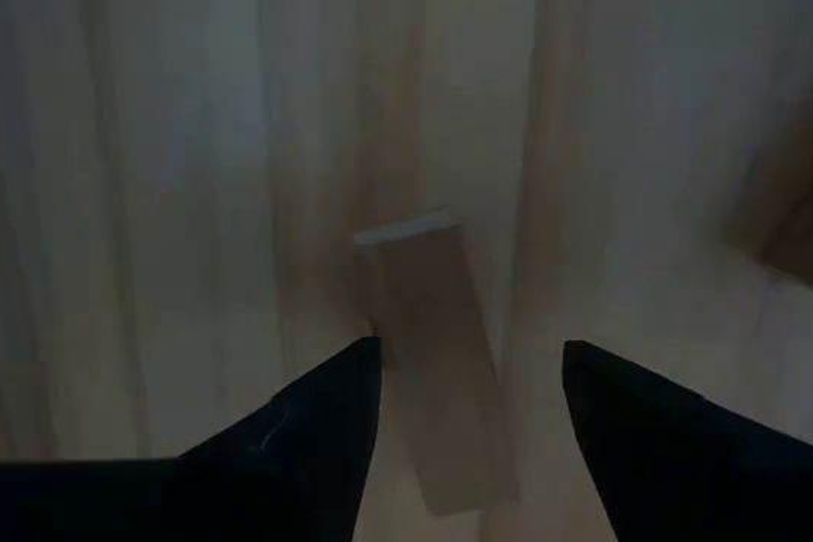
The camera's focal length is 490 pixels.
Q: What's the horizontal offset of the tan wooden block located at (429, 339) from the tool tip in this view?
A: 1.1 cm left
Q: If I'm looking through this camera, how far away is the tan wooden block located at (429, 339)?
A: 11.8 cm
